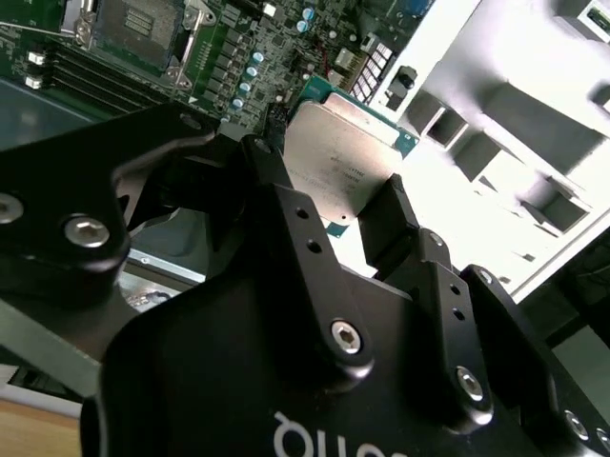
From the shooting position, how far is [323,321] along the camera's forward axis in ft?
0.219

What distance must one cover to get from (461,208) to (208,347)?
39.3 centimetres

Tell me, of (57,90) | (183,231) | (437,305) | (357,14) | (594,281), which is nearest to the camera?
(437,305)

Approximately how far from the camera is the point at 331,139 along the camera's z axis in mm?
139

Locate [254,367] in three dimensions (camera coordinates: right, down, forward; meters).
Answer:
(-0.008, 0.024, 0.063)

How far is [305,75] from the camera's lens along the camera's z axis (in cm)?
29.8

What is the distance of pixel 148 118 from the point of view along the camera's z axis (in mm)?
98

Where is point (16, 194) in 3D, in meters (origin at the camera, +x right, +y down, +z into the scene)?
(-0.048, -0.005, 0.062)

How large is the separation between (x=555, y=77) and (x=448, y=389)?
1.165 ft

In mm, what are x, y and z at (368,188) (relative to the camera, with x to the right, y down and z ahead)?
(26, -15, 151)

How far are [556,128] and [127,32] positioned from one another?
320 millimetres

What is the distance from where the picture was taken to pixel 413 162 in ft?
1.227

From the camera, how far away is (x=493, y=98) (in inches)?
13.14

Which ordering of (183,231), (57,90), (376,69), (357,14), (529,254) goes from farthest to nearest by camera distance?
(529,254)
(57,90)
(357,14)
(183,231)
(376,69)

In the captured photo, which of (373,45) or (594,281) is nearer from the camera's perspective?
(373,45)

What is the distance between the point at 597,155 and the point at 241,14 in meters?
0.257

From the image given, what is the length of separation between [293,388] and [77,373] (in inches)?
1.40

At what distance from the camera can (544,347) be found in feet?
0.343

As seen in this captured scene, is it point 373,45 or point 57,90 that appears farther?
point 57,90

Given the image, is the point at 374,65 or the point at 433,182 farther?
the point at 433,182

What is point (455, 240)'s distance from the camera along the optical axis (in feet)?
1.408

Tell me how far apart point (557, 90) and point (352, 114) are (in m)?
0.292

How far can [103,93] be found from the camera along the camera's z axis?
0.315 m
